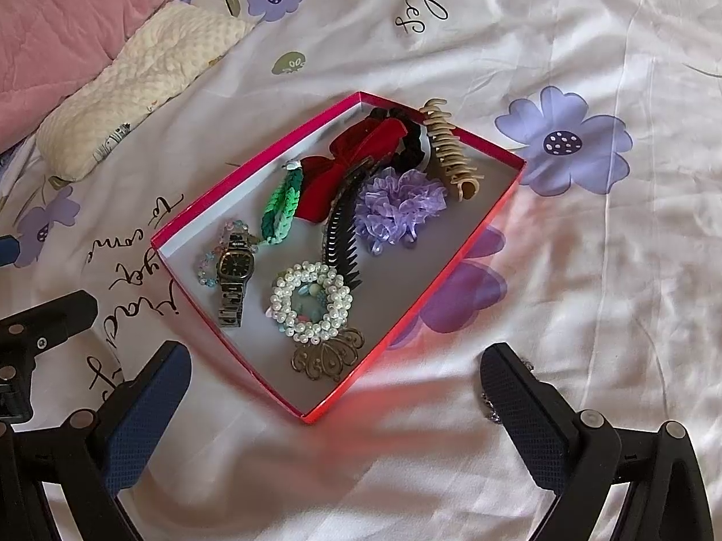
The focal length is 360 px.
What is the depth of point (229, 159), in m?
0.392
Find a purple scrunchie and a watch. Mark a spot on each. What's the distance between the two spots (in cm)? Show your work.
Purple scrunchie: pixel (399, 202), depth ≈ 27.5 cm
Watch: pixel (236, 277), depth ≈ 27.2 cm
Difference in the image plane ≈ 14.1 cm
Depth difference = 27.5 − 27.2 = 0.3 cm
Total distance = √(difference in the image plane² + depth difference²) = √(14.1² + 0.3²) = 14.1 cm
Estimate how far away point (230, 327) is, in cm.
25.5
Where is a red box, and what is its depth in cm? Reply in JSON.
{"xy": [233, 188], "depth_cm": 33.5}
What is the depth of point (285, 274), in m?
0.257
